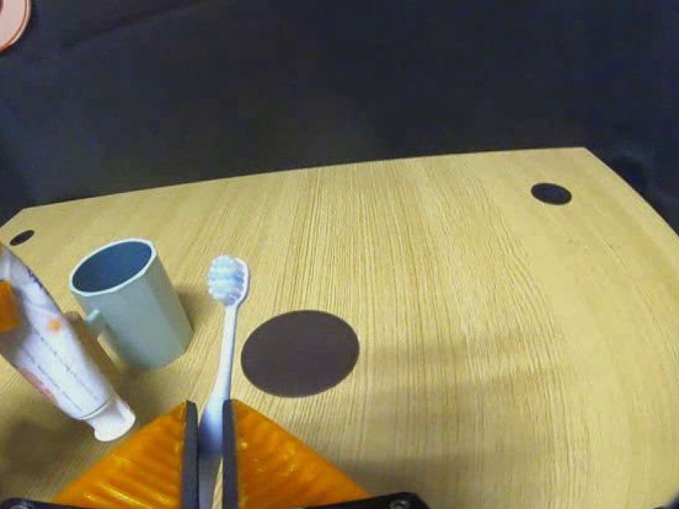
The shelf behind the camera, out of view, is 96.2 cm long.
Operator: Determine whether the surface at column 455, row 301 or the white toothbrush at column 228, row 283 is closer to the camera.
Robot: the white toothbrush at column 228, row 283
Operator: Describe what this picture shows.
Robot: A gripper with orange fingers holds a toothbrush above a light wooden table, with a mug, a white tube and a dark round disc nearby.
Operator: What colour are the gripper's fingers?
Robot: The gripper's fingers are orange.
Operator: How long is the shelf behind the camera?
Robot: 96.2 cm
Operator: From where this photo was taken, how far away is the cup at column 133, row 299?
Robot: 27.7 cm
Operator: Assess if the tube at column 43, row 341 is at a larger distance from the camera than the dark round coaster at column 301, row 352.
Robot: no
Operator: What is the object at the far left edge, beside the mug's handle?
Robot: A white tube with a cap
